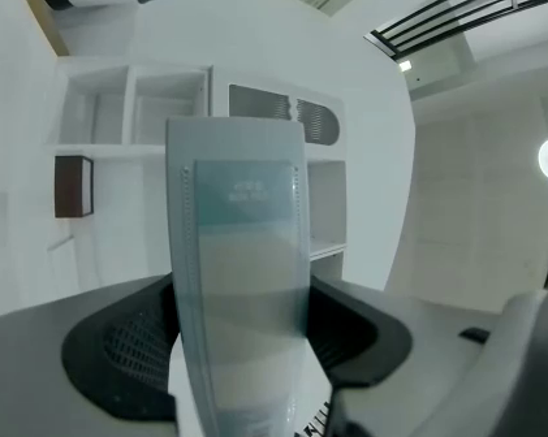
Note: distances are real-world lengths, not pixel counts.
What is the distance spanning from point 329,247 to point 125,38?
1.325 m

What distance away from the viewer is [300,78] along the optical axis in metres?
0.999

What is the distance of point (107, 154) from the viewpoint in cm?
45.8

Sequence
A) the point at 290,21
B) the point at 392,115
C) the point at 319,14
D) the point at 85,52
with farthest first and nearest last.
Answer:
the point at 392,115, the point at 319,14, the point at 290,21, the point at 85,52

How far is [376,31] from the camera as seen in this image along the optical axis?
144.1 centimetres

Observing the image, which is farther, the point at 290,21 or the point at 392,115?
the point at 392,115

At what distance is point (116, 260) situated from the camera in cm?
63.0

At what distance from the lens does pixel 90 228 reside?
1.815 ft

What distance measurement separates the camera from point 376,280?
1.710 meters

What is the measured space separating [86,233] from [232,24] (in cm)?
124.6

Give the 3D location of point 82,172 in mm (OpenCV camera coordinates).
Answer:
(-595, -123, 428)

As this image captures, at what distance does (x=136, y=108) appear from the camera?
1.859ft

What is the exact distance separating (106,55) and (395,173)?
2.227 meters

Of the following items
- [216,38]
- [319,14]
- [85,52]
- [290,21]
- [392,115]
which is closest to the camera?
[85,52]

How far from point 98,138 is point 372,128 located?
1804 mm

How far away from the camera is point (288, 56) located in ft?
3.077

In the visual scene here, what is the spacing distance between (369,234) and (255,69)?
4.548 ft

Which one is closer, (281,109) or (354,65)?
(281,109)

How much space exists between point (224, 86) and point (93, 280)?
2.919ft

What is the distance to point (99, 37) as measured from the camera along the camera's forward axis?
40.4 cm

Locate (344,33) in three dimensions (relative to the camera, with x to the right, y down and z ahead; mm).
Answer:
(687, -1539, 1228)

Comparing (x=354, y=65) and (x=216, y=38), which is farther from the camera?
(x=354, y=65)

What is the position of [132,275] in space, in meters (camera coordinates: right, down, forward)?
(-0.559, 0.254, 0.672)
